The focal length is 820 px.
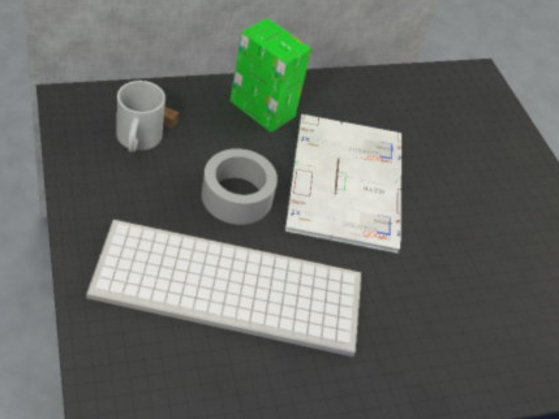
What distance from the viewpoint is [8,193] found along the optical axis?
1997 millimetres

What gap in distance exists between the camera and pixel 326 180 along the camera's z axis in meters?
1.28

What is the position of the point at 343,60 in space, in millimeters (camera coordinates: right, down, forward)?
(141, -330, 1815)

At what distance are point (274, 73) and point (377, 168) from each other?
0.22 m

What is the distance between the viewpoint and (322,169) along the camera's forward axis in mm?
1290

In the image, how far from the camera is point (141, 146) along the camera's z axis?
1262 millimetres

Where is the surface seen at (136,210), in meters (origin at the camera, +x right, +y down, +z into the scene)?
(-0.209, 0.001, 1.191)

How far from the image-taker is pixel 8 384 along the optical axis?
5.524 ft

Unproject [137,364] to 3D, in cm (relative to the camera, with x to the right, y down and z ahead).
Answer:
(-17.8, 19.5, 103.5)

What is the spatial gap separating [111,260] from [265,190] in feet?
0.80

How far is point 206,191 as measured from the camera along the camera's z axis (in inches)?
47.04

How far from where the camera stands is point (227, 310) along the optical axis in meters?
1.09

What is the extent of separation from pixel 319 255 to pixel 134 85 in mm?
387

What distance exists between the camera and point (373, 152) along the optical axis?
1.33 meters

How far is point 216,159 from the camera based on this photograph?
1216 millimetres

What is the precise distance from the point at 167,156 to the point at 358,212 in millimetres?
306
